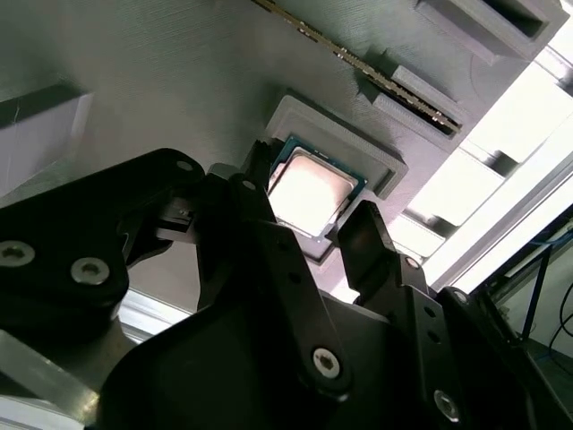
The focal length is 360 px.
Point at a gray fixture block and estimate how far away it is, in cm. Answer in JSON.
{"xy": [299, 118], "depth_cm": 13.4}
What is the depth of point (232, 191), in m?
0.11
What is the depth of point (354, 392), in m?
0.07
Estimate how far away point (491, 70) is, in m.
0.13
